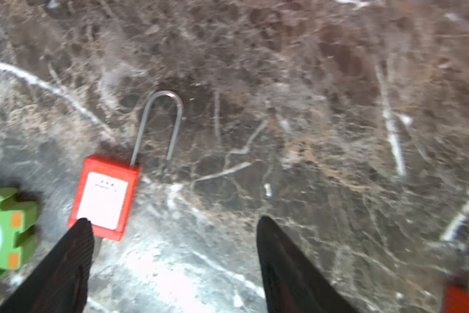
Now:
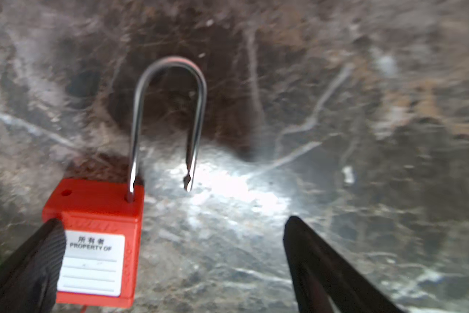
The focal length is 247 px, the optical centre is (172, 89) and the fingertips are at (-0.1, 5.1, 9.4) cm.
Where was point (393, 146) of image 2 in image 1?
[292, 175]
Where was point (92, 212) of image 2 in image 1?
[112, 164]
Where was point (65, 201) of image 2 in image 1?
[97, 157]
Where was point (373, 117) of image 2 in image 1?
[280, 154]
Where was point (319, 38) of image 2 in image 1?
[250, 103]
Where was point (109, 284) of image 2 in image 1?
[111, 221]
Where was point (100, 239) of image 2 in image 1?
[112, 183]
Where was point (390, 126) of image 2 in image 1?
[289, 161]
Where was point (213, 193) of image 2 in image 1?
[186, 185]
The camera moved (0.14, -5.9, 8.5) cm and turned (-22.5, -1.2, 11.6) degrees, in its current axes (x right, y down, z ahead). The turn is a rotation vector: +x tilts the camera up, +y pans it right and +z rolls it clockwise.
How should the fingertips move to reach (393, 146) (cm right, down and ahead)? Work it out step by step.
Match in image 1: (292, 175)
Lens distortion: small
Corrected for the turn = (292, 175) rotated by (22.5, 1.2, -11.6) degrees = (299, 50)
Disparity in y = 50 - 146 = -96 px
Pixels from centre = 50 - 89 = -39 px
Depth = (focal length * move down - pixels from centre * move ahead) / disparity = (247 * (-5.9) - (-39) * 8.5) / (-96) = (-1457.3 - (-331.5)) / (-96) = -1125.8 / (-96) = 11.7 cm
Right of the camera = (x - centre x) * depth / focal length = (393 - 172) * 11.7 / 247 = 10.5 cm
Down from the camera = (y - centre y) * depth / focal length = (146 - 89) * 11.7 / 247 = 2.7 cm
Offset = (right, down, depth) - fingertips = (10.5, 2.7, 11.7) - (-0.1, 5.1, 9.4) = (10.6, -2.4, 2.3) cm
If I closed now, would that point be between the fingertips? no
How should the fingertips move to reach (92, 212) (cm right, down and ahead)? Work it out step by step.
Match in image 1: (112, 164)
Lens distortion: small
Corrected for the turn = (112, 164) rotated by (22.5, 1.2, -11.6) degrees = (126, 75)
Disparity in y = 75 - 212 = -137 px
Pixels from centre = 75 - 89 = -14 px
Depth = (focal length * move down - pixels from centre * move ahead) / disparity = (247 * (-5.9) - (-14) * 8.5) / (-137) = (-1457.3 - (-119)) / (-137) = -1338.3 / (-137) = 9.8 cm
Right of the camera: about -3.1 cm
Down from the camera: about 4.6 cm
Offset = (right, down, depth) - fingertips = (-3.1, 4.6, 9.8) - (-0.1, 5.1, 9.4) = (-3.0, -0.5, 0.4) cm
If I closed now, would that point be between the fingertips? maybe
